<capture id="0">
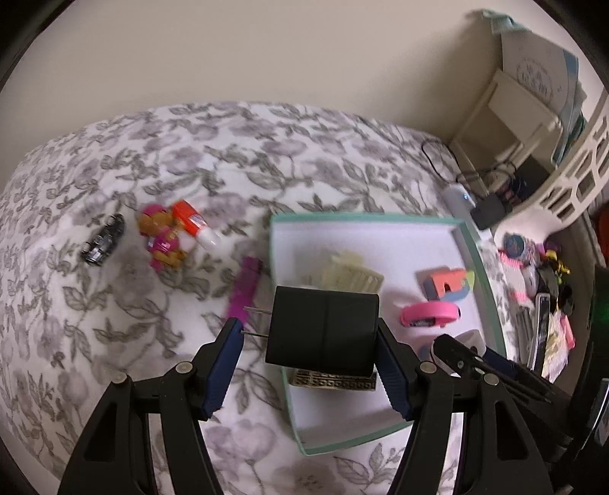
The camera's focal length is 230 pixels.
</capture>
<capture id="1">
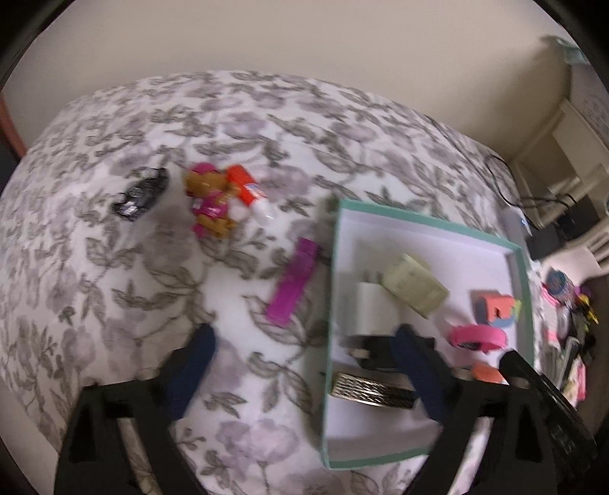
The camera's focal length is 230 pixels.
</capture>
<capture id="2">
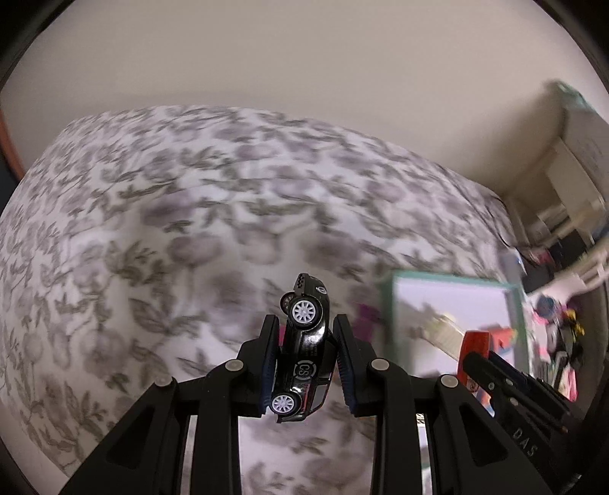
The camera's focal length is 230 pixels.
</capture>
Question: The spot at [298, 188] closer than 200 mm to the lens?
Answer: No.

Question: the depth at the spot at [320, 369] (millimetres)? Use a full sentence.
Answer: The z-distance from the camera to the spot at [320, 369] is 96 mm.

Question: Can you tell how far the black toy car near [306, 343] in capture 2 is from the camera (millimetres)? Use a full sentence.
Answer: By my estimate, the black toy car near [306, 343] in capture 2 is 94 mm from the camera.

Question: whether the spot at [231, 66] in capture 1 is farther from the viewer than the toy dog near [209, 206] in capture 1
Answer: Yes.

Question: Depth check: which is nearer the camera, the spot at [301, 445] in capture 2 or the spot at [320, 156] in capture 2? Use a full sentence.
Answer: The nearer to the camera, of the spot at [301, 445] in capture 2 and the spot at [320, 156] in capture 2, is the spot at [301, 445] in capture 2.

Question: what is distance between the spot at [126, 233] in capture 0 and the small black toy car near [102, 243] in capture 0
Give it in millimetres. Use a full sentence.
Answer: As the crow flies, the spot at [126, 233] in capture 0 to the small black toy car near [102, 243] in capture 0 is 40 mm.

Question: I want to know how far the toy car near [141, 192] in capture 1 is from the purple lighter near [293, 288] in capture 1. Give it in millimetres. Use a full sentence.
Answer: The actual distance between the toy car near [141, 192] in capture 1 and the purple lighter near [293, 288] in capture 1 is close to 180 mm.

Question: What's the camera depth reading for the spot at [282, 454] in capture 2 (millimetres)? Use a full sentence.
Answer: The range from the camera to the spot at [282, 454] in capture 2 is 167 mm.

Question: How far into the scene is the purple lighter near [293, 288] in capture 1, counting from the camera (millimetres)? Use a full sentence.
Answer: The photo places the purple lighter near [293, 288] in capture 1 at a depth of 195 mm.

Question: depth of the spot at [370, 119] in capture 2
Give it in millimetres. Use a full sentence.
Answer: The spot at [370, 119] in capture 2 has a depth from the camera of 401 mm.

